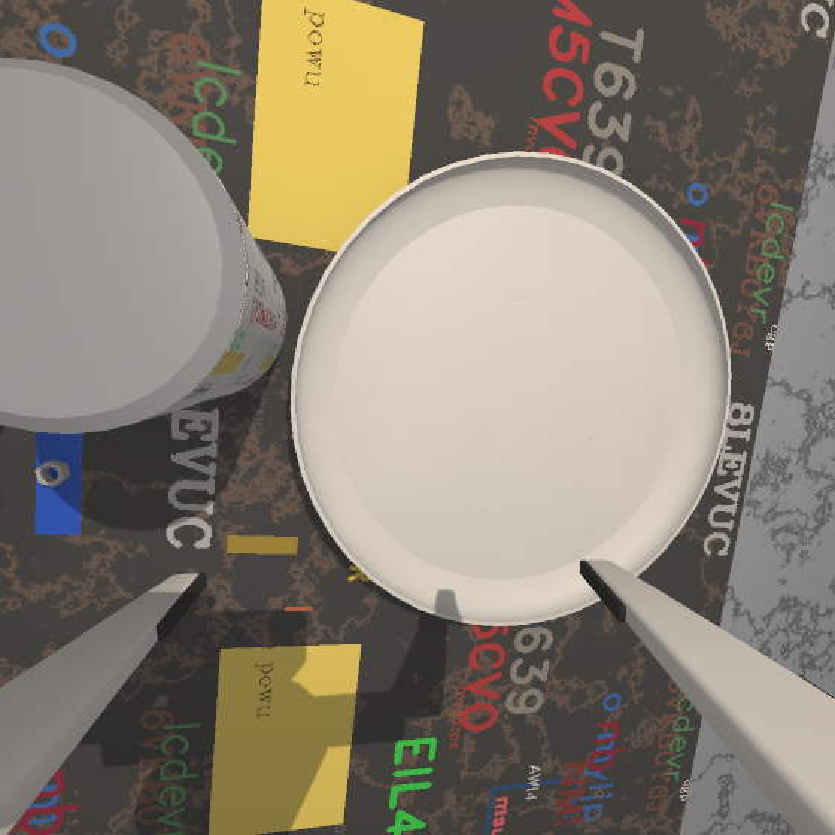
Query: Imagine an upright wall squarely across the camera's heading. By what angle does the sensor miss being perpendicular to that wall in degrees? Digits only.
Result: 14
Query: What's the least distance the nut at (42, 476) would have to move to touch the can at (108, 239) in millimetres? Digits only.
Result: 51
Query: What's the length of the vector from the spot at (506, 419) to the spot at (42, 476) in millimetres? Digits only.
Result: 213
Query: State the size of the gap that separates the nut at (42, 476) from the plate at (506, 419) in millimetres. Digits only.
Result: 98
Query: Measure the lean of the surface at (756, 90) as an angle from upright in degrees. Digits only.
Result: 90
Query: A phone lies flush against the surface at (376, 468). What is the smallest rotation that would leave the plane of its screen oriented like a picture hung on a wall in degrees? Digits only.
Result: 90
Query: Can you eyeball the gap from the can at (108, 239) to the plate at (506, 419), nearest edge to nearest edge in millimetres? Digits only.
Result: 7
